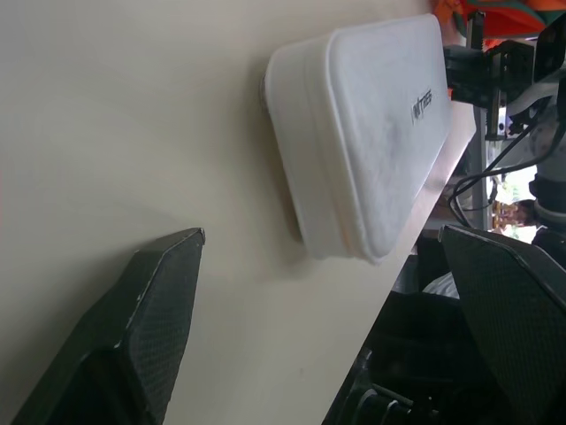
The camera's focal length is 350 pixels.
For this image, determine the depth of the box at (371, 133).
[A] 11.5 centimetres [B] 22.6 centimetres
A
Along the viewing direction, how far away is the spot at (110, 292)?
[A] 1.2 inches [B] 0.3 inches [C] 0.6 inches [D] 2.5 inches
D
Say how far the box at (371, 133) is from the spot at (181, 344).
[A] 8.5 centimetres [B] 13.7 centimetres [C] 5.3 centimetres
A
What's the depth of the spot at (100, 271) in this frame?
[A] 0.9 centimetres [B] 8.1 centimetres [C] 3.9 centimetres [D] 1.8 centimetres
B
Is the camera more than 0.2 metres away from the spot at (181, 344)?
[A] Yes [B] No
B
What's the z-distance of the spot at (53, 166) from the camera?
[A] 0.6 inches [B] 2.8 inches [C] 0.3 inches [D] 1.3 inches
B
